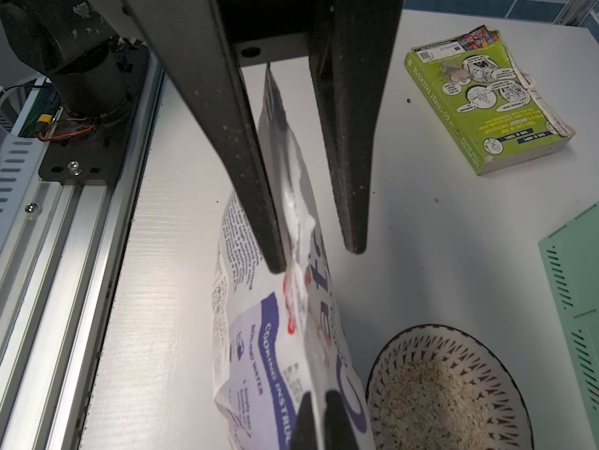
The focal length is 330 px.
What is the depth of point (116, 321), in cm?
27.8
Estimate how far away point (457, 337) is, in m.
0.27
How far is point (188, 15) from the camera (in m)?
0.07
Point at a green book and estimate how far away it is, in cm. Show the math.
Location: (506, 128)
Edges: (449, 39), (530, 159)
Apparent size = sqrt((530 - 449)**2 + (159 - 39)**2) = 145 px
True size ~ 19.5 cm
Depth = focal length * true size / apparent size = 330 * 19.5 / 145 = 44.4 cm
